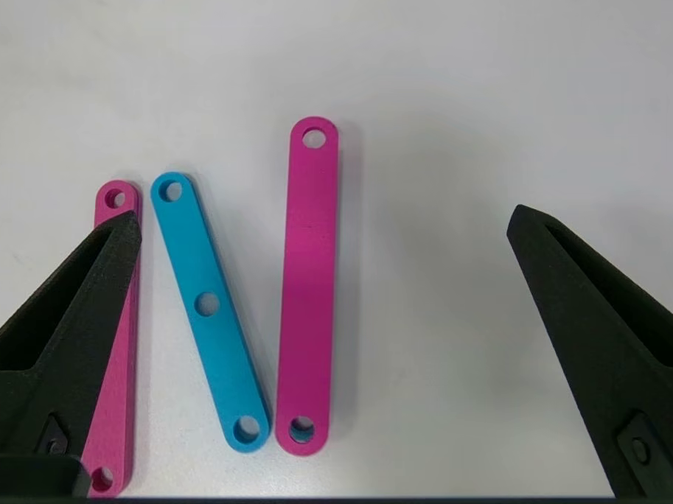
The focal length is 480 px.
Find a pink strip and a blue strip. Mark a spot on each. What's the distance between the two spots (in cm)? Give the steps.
Pink strip: pixel (301, 425), depth: about 18.0 cm
Blue strip: pixel (236, 396), depth: about 18.2 cm
Offset across the image: about 2.7 cm
Depth offset = 18.2 - 18.0 = 0.2 cm
Distance = sqrt(offset across the image^2 + depth offset^2) = sqrt(2.7^2 + 0.2^2) = 2.7 cm
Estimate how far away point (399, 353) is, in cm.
18.5
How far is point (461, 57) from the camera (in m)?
0.207
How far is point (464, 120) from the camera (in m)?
0.202
